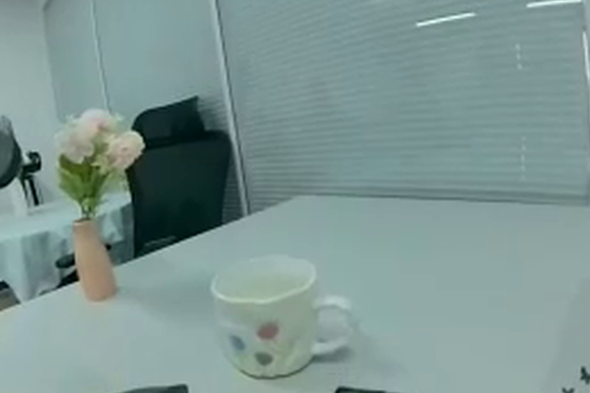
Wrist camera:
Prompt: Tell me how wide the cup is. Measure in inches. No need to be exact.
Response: 4 inches

